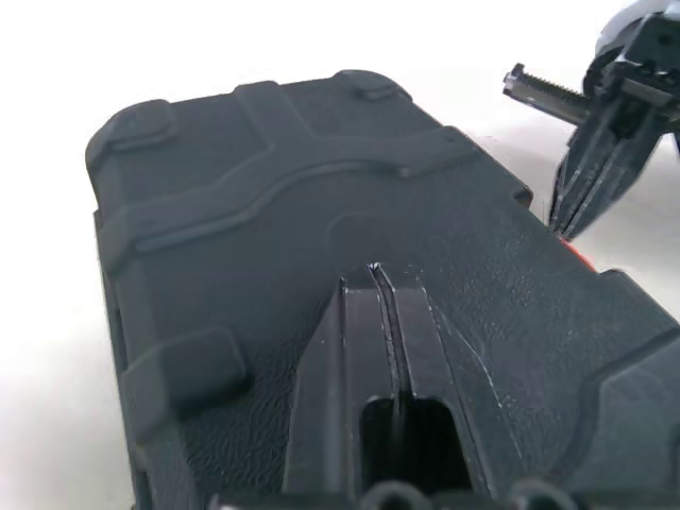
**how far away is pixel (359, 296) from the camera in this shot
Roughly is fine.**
8 cm

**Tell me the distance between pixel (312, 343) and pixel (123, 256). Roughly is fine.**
6 cm

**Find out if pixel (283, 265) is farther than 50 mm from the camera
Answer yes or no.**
Yes

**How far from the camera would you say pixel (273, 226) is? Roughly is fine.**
12 cm

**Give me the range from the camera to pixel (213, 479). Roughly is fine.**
8 cm

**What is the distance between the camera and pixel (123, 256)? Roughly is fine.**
11 cm

